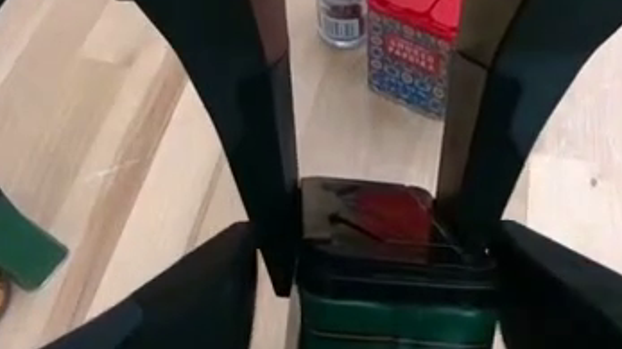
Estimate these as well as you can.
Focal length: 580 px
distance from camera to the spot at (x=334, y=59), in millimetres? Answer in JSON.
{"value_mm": 410}

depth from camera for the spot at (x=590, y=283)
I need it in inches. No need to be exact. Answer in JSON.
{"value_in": 3}

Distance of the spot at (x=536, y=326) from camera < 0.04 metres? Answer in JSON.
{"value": false}

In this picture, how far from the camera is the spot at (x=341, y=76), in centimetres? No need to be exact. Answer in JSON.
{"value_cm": 40}

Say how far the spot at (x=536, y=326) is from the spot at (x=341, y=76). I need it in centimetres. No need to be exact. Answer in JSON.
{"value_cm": 33}

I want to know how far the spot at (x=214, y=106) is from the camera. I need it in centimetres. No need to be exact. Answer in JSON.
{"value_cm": 11}

